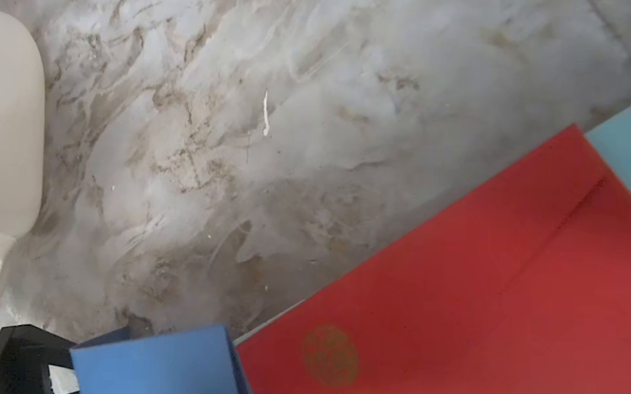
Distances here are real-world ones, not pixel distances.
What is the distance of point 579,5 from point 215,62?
0.137 metres

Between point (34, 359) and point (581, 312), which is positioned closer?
point (581, 312)

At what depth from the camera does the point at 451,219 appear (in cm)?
17.8

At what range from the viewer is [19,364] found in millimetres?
221

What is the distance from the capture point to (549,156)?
168 millimetres

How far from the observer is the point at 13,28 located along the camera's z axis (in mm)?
255

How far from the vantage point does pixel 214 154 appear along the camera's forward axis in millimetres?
229

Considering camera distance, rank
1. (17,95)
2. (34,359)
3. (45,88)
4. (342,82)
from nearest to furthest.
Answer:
1. (342,82)
2. (34,359)
3. (17,95)
4. (45,88)

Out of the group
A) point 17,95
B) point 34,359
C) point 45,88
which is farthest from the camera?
point 45,88

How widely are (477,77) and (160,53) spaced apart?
15.0 centimetres

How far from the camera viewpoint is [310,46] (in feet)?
0.677

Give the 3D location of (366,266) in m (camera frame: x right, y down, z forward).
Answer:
(0.018, 0.027, 0.189)

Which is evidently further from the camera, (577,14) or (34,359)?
(34,359)

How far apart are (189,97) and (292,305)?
111 millimetres

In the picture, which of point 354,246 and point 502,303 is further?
point 354,246

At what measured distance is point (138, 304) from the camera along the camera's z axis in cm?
25.6

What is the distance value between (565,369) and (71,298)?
27.4 centimetres

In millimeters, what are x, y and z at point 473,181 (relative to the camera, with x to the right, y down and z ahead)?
(54, -4, 186)

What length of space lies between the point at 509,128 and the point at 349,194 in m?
0.058

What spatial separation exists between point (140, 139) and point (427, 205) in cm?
15.5

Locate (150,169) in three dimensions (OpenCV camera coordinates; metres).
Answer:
(-0.093, -0.015, 0.246)

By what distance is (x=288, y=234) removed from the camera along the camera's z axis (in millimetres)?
215

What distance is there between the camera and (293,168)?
212 mm
